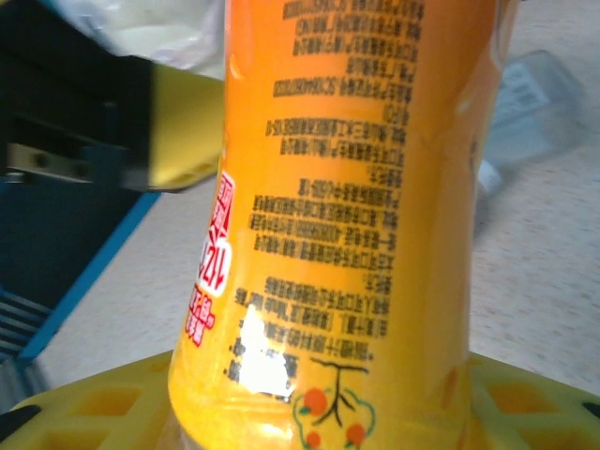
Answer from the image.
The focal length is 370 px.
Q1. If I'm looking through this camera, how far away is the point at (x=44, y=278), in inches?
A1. about 24.9 in

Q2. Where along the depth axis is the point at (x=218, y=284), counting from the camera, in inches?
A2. about 2.2 in

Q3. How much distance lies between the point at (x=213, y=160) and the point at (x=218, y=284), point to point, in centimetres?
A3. about 11.4 cm

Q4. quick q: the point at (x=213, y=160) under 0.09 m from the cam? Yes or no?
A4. no

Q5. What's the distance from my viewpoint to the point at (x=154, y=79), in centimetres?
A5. about 16.5 cm

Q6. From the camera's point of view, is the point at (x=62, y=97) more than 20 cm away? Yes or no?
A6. no

